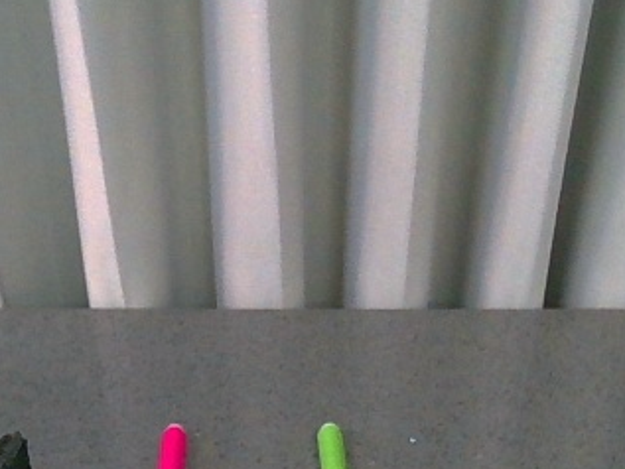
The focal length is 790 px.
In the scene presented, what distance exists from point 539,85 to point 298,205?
7.93 inches

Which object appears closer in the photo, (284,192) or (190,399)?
(190,399)

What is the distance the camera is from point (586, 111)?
62.5 cm

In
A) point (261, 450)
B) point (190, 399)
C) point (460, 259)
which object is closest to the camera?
point (261, 450)

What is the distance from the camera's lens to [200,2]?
23.29 inches

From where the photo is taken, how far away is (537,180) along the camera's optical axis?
0.610 metres

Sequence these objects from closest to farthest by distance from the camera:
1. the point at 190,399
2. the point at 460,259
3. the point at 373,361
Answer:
the point at 190,399, the point at 373,361, the point at 460,259

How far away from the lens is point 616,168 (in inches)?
24.43

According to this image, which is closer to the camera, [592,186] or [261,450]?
[261,450]

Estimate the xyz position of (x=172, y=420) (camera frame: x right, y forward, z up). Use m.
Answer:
(-0.096, 0.528, -0.128)

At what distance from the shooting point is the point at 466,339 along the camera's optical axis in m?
0.632

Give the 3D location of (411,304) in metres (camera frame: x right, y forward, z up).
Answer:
(0.084, 0.673, -0.060)

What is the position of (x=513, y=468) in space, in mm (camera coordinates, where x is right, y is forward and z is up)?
(126, 489, -147)

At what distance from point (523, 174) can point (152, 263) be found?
12.26 inches

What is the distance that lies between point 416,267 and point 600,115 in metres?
0.183

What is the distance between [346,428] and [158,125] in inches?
11.00

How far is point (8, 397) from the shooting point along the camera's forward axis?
549 millimetres

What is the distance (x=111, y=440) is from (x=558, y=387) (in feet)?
1.050

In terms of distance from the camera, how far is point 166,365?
58.9 cm

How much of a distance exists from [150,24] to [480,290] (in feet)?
1.134

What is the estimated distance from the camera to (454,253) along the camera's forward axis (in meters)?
0.684

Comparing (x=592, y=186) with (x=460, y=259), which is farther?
(x=460, y=259)

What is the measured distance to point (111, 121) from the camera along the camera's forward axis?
1.937ft
